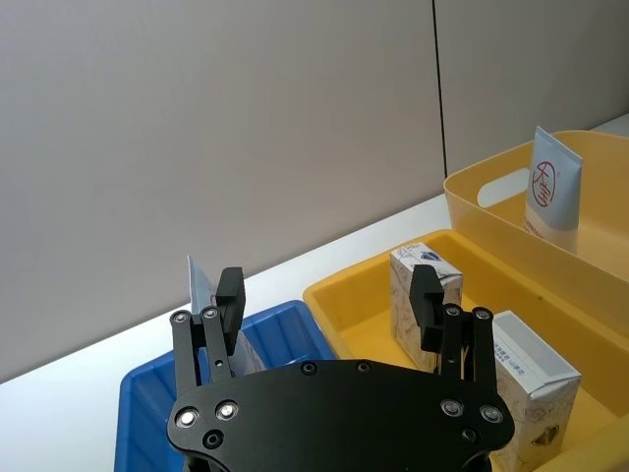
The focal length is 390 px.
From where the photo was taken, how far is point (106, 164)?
399 millimetres

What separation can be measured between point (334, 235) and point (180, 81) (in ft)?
0.93

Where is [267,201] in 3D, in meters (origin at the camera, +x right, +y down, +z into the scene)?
(-0.058, -0.046, 0.492)

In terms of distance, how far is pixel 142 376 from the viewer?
0.35 meters

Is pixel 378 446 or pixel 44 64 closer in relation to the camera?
pixel 378 446

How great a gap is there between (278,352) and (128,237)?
22.0 centimetres

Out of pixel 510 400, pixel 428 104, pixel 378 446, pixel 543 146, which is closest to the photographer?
pixel 378 446

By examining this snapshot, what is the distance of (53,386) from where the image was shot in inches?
17.23

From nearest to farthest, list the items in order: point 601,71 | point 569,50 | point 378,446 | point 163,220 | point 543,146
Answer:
1. point 378,446
2. point 543,146
3. point 163,220
4. point 569,50
5. point 601,71

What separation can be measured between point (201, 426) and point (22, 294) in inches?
17.41

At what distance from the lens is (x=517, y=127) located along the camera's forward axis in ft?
1.98

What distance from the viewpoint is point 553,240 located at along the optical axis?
0.32m

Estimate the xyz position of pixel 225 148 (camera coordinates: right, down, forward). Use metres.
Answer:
(-0.100, -0.100, 0.440)

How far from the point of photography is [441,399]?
0.342ft

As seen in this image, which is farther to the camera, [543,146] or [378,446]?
[543,146]

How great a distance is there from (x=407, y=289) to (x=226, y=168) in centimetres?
25.1

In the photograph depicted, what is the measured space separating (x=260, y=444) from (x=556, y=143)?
305 millimetres

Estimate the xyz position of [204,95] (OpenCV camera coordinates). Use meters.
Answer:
(-0.114, -0.149, 0.406)

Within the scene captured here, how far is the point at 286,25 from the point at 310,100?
83mm

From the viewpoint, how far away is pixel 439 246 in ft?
1.35

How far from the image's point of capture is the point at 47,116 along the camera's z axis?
360 millimetres

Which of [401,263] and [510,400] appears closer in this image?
[510,400]

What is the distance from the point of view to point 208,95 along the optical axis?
1.335 feet
